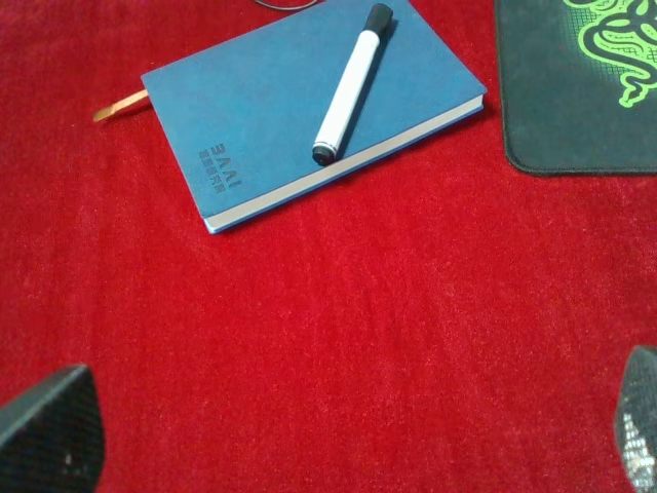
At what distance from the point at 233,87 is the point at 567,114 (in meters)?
0.245

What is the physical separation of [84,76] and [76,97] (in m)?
0.022

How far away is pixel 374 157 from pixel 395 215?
4.4cm

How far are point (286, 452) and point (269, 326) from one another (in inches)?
3.19

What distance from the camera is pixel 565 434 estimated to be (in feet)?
1.110

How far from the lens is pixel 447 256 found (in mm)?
412

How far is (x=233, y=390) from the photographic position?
37.7 centimetres

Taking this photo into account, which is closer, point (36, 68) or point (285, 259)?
point (285, 259)

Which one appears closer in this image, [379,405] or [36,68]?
[379,405]

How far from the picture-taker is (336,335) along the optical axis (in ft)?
1.279

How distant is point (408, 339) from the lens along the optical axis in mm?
382

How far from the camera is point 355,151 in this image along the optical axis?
42.9cm

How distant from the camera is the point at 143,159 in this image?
48.3 centimetres

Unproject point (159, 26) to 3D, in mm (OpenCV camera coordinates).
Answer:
(-146, -189, 553)

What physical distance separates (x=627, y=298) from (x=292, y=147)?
235 millimetres

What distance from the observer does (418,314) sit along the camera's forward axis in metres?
0.391

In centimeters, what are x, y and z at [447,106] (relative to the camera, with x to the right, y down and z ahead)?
(8.5, -9.6, 44.2)

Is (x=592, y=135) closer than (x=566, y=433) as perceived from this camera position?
No

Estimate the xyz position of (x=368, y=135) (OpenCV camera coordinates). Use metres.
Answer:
(0.029, -0.074, 0.434)

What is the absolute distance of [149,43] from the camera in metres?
0.543

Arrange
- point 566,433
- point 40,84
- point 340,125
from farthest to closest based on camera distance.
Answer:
point 40,84 > point 340,125 > point 566,433

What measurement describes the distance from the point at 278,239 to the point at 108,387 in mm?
144

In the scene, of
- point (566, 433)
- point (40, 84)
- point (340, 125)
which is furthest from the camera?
point (40, 84)
